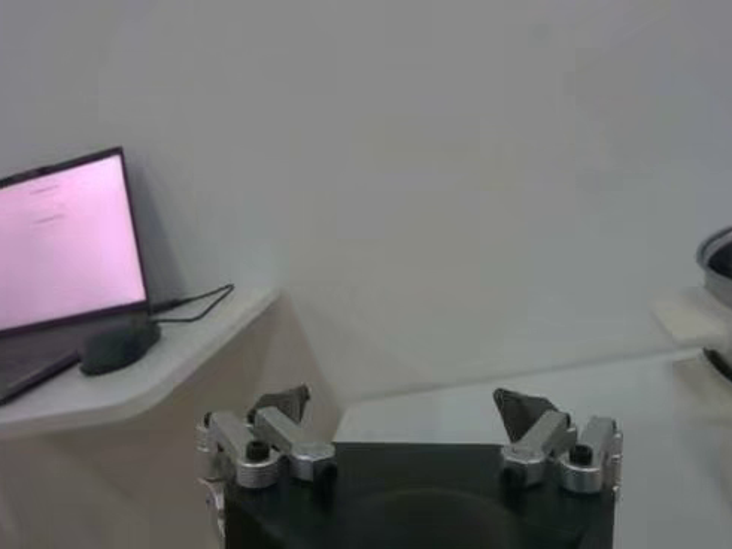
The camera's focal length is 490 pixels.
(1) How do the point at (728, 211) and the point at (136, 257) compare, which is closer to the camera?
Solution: point at (728, 211)
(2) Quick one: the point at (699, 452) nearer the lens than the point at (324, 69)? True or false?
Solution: true
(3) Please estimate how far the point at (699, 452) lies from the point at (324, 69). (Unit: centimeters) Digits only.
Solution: 62.3
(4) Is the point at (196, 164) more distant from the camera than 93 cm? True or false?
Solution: false
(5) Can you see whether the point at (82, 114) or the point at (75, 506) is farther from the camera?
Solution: point at (75, 506)
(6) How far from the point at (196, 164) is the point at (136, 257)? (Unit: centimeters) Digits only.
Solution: 16.0
